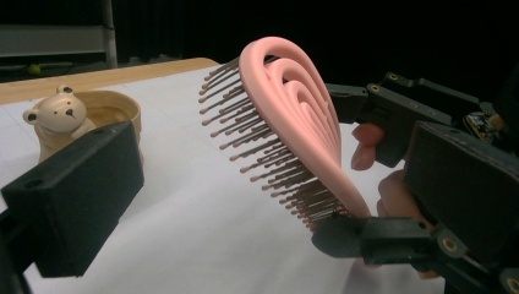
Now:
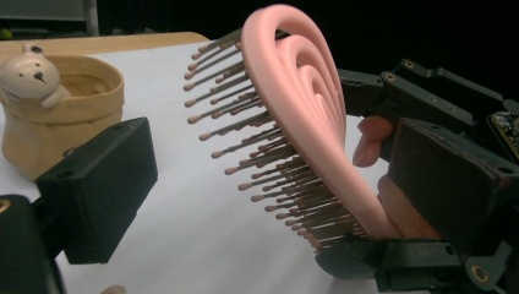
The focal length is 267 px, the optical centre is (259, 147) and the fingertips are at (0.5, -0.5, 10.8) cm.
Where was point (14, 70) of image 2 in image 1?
[49, 109]
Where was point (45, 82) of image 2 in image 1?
[75, 117]
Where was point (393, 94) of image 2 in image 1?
[381, 103]
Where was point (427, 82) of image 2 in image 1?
[409, 91]
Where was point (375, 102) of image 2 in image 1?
[364, 110]
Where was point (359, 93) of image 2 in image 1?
[347, 103]
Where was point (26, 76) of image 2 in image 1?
[59, 113]
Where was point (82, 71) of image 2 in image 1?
[104, 104]
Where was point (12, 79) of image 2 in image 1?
[48, 116]
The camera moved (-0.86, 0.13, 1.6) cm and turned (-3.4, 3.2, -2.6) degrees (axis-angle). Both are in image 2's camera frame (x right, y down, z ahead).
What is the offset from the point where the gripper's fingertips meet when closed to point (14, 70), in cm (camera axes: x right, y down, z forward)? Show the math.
Match in image 1: (49, 109)
Lens distortion: small, but the point shifts too little to triangulate reliably
Depth ≈ 14.9 cm
Right of the camera ≈ -13.9 cm
Down from the camera ≈ -4.4 cm
Offset = (right, down, depth) − fingertips = (-13.9, -4.4, 14.9) − (0.5, -0.5, 10.8) = (-14.4, -3.9, 4.1) cm
Would closing now pinch that exact spot? no
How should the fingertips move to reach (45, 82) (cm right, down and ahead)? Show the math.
Match in image 1: (75, 117)
Lens distortion: small
With the camera's turn undone = (75, 117) rotated by (3.4, -3.2, 2.6) degrees = (52, 90)
Parallax in y = 90 − 82 = 8 px, too small to triangulate
Depth ≈ 15.8 cm
Right of the camera = (x − centre x) × depth / focal length = (45 − 259) × 15.8 / 267 = -12.7 cm
Down from the camera = (y − centre y) × depth / focal length = (82 − 147) × 15.8 / 267 = -3.8 cm
Offset = (right, down, depth) − fingertips = (-12.7, -3.8, 15.8) − (0.5, -0.5, 10.8) = (-13.2, -3.3, 5.0) cm
Would closing now pinch that exact spot? no
